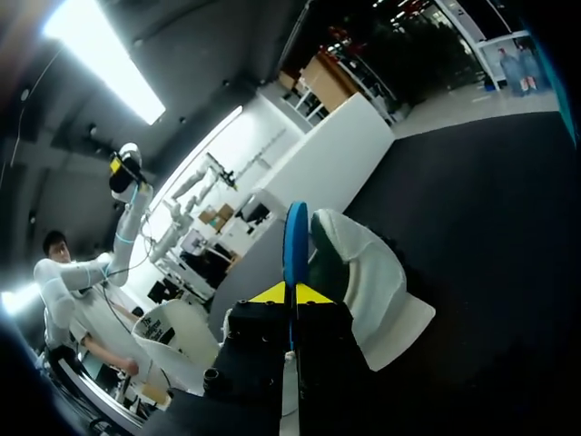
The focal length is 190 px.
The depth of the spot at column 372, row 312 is 0.3 feet.
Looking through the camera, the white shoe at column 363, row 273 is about 0.3 feet away.
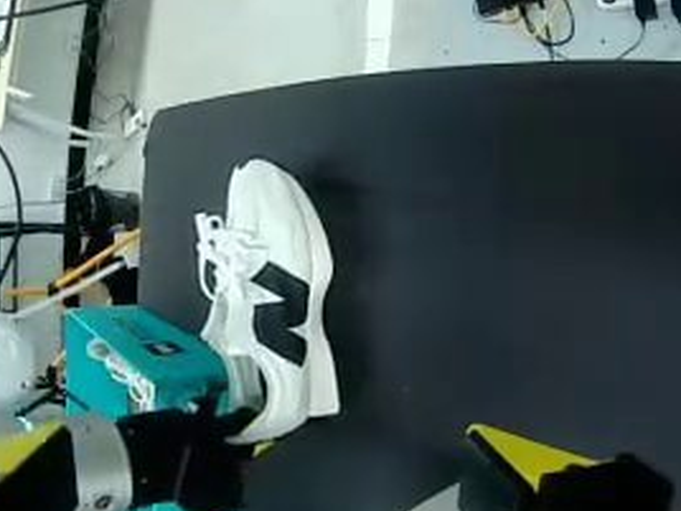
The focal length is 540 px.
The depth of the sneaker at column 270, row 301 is 1.7 feet.
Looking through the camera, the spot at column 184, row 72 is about 7.8 feet away.
